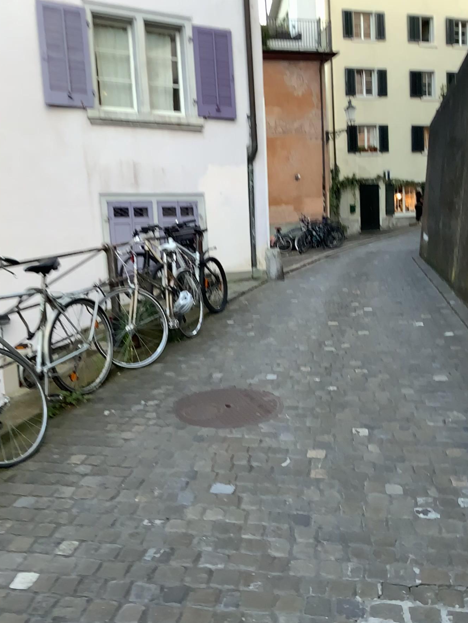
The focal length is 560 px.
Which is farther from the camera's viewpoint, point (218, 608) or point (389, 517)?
point (389, 517)

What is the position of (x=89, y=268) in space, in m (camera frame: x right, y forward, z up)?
(-1.09, 4.22, 0.33)

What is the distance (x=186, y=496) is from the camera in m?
2.58

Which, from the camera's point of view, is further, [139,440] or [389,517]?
[139,440]

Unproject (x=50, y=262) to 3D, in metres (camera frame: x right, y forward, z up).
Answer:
(-1.23, 3.74, 0.33)

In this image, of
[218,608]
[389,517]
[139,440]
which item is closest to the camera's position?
[218,608]

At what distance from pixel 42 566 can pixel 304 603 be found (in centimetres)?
99

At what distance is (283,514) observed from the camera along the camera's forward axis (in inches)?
94.2

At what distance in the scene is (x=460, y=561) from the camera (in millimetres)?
2054

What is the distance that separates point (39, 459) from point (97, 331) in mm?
1379

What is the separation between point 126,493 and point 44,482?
1.45 feet

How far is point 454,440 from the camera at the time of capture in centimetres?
301

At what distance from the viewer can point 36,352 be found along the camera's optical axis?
11.7 ft

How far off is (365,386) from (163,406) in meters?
1.40

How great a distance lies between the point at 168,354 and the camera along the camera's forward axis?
16.1 ft

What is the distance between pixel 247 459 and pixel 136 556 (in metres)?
0.89

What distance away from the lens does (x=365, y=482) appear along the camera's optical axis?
2.63 meters

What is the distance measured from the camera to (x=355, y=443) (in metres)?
3.04

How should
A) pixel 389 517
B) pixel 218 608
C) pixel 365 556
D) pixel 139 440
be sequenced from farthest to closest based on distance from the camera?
1. pixel 139 440
2. pixel 389 517
3. pixel 365 556
4. pixel 218 608

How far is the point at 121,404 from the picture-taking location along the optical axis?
379 cm

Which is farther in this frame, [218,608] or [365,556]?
[365,556]

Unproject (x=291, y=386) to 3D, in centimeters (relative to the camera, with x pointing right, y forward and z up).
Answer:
(41, 399, -53)

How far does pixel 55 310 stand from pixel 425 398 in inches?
98.9
